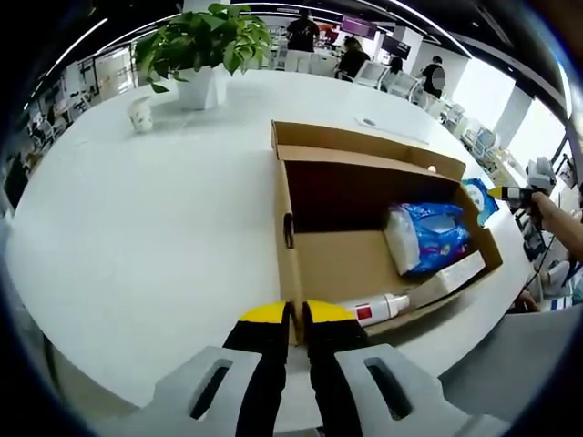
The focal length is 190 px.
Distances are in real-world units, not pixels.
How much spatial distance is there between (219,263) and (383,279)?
0.191 m

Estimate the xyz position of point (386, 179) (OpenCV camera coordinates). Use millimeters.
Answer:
(103, -43, 206)

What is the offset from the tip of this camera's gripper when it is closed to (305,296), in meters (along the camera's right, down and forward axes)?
(0.010, 0.030, 0.059)

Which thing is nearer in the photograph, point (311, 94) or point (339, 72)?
point (311, 94)

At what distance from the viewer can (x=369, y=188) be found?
21.1cm

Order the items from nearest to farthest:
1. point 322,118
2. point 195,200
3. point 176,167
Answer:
point 195,200, point 176,167, point 322,118

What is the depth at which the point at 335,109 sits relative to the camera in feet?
1.664

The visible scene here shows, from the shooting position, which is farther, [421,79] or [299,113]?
[421,79]

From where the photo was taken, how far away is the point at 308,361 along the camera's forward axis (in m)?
0.149

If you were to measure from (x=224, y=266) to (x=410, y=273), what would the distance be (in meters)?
0.222

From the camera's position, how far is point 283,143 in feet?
1.005

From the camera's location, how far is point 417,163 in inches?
13.10

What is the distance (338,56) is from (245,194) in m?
3.233

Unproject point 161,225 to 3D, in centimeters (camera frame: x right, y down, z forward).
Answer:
(-18.0, 1.2, 20.8)

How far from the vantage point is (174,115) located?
15.39 inches

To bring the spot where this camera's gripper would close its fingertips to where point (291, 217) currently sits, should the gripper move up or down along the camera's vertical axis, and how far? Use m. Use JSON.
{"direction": "up", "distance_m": 0.050}

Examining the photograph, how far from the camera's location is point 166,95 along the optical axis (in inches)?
19.90

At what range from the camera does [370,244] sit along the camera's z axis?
0.236 meters

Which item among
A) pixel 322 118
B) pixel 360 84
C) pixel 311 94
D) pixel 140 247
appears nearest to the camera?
pixel 140 247

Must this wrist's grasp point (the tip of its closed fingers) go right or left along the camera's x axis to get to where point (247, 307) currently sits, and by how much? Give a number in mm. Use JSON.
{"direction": "left", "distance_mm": 49}

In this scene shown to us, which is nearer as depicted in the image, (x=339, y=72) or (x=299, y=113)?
(x=299, y=113)

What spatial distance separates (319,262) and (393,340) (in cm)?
13.0

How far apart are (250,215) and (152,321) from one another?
18.0cm

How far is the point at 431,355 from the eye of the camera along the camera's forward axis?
0.151 metres

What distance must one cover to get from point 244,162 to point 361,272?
240 millimetres

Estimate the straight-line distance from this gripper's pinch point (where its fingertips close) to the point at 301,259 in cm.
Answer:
8.6

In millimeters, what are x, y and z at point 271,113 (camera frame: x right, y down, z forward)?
(-67, -255, 425)
